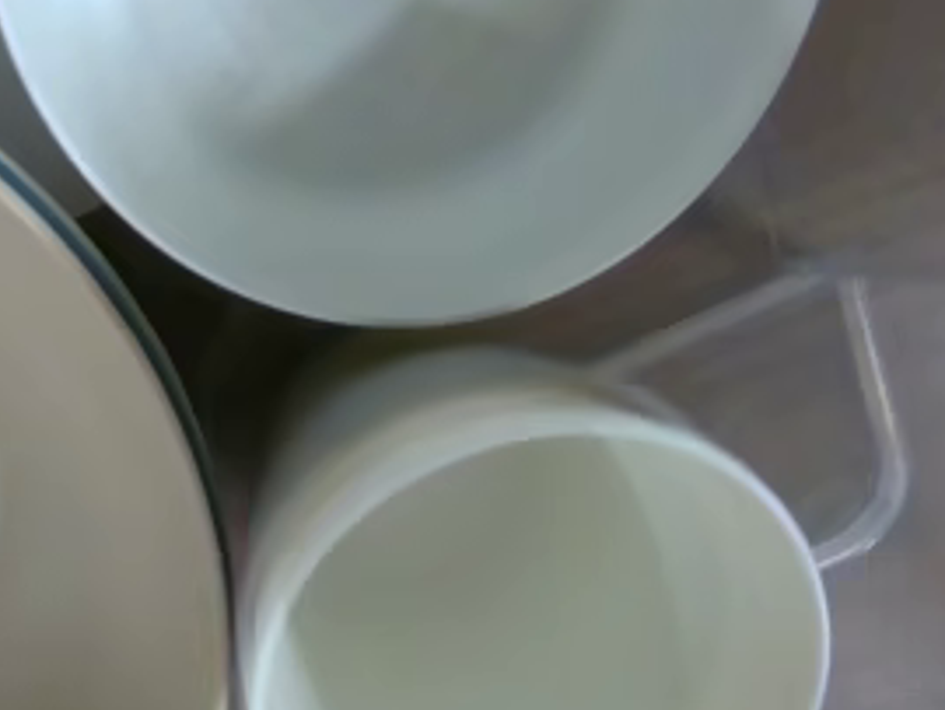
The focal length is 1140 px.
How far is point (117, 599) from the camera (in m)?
0.212
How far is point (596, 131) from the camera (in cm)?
19.8
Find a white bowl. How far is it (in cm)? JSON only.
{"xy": [400, 89], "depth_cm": 20.9}
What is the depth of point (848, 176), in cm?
24.4
